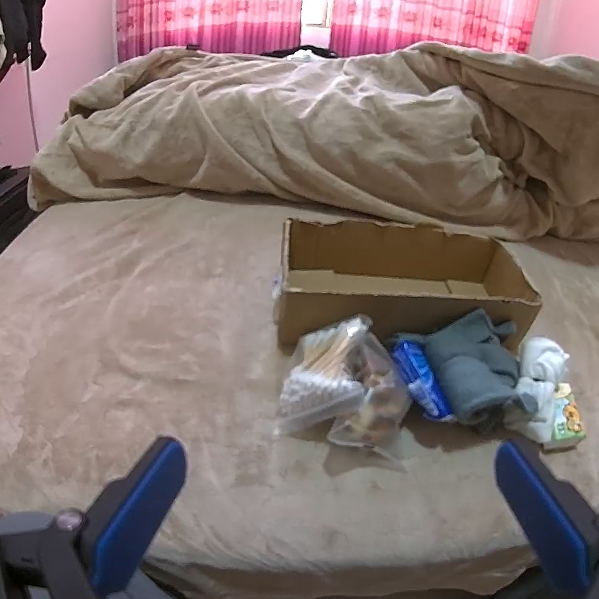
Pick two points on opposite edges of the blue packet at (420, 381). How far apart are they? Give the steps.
True size ≈ 7.2 cm
Endpoints: (401, 340), (439, 421)
Apparent size = sqrt((439 - 401)^2 + (421 - 340)^2) = 89 px
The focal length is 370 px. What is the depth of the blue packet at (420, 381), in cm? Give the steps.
Distance from the camera = focal length * true size / apparent size = 370 * 7.2 / 89 = 29.9 cm
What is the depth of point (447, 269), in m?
0.431
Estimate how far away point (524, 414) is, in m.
0.285
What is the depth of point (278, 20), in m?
1.859
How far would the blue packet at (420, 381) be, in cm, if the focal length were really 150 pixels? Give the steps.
Distance from the camera = focal length * true size / apparent size = 150 * 7.2 / 89 = 12.1 cm
